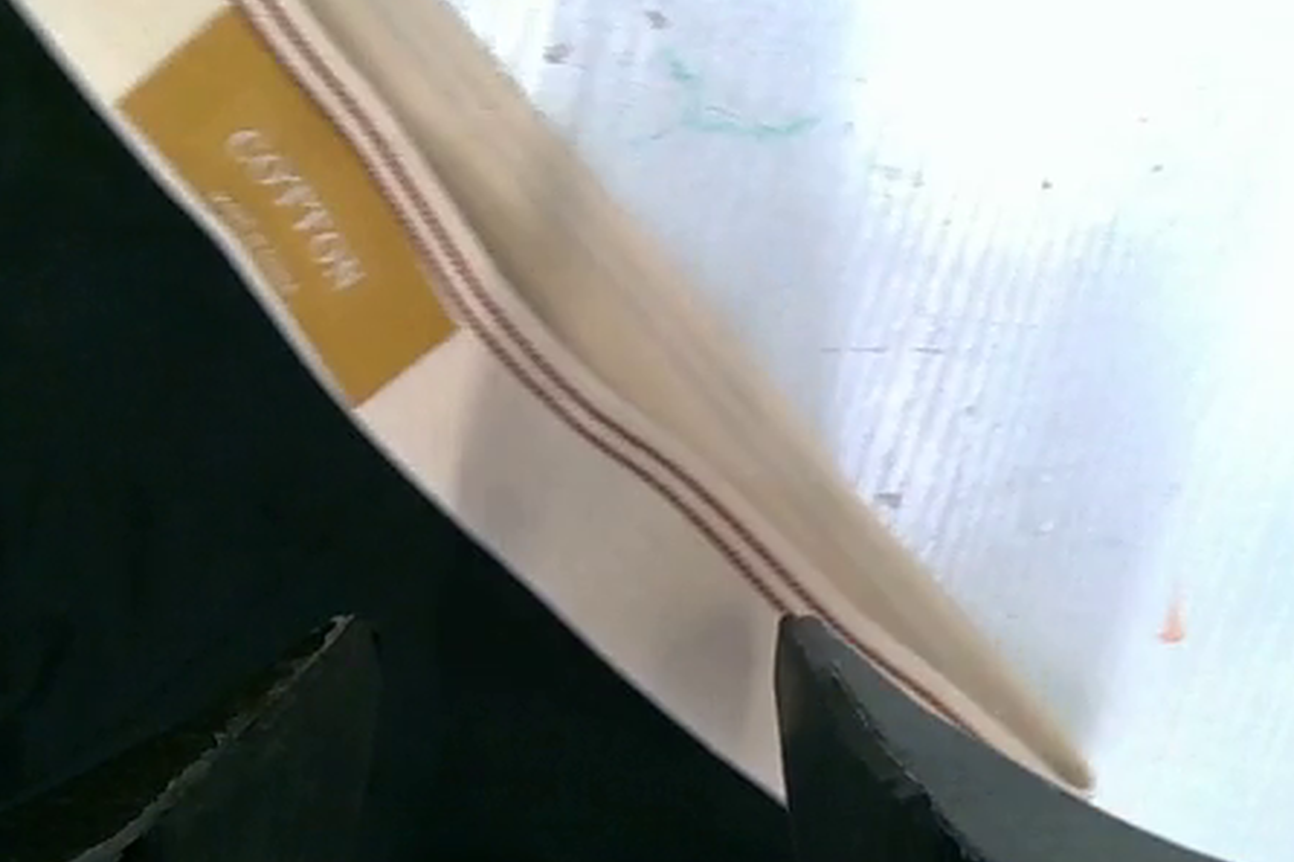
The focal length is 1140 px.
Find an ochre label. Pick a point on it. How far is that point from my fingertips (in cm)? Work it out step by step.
Where the fingertips would meet: at (580, 632), depth ≈ 14.8 cm
Ochre label: at (271, 166), depth ≈ 16.1 cm
Forward = object depth - fingertip depth = 16.1 - 14.8 = 1.3 cm
Right of the fingertips ≈ -4.5 cm
Down from the fingertips ≈ -6.4 cm
Total distance = sqrt(forward^2 + right^2 + down^2) = sqrt(1.3^2 + (-4.5)^2 + (-6.4)^2) = 7.9 cm
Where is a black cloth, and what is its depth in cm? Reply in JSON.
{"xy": [27, 486], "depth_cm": 18.1}
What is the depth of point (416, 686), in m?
0.187
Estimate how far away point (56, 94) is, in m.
0.165
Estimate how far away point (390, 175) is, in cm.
16.0
